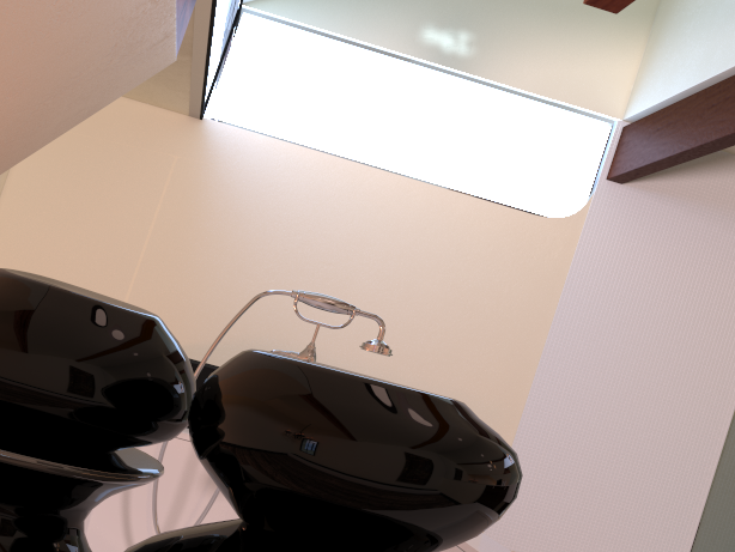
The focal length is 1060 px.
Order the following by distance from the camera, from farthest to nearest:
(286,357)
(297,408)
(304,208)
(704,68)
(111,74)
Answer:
1. (304,208)
2. (704,68)
3. (111,74)
4. (286,357)
5. (297,408)

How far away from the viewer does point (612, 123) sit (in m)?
5.65

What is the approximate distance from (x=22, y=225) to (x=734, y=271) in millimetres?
3624

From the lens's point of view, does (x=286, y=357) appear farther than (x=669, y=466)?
No

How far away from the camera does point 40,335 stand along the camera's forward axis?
0.37 metres

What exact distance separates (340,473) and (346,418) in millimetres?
17

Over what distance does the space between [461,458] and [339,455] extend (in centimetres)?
4

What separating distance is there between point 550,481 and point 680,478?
689mm

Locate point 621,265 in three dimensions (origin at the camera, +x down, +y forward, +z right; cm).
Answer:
(-5, 557, 129)

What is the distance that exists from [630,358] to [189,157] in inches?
96.8

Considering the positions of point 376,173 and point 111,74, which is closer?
point 111,74

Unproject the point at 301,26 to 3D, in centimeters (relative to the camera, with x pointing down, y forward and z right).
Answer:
(-126, 541, -34)

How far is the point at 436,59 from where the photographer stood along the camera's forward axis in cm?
549

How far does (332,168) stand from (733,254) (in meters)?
2.13

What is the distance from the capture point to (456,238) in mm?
5424

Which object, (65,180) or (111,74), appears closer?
(111,74)

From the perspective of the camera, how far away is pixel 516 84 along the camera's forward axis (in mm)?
5555

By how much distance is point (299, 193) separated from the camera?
530 cm

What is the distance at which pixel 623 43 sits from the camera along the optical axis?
224 inches

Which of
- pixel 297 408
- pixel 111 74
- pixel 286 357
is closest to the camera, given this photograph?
pixel 297 408

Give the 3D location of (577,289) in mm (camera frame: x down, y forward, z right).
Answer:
(70, 5515, 1064)

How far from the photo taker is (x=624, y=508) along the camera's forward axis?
18.1ft

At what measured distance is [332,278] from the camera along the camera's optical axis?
5298 mm
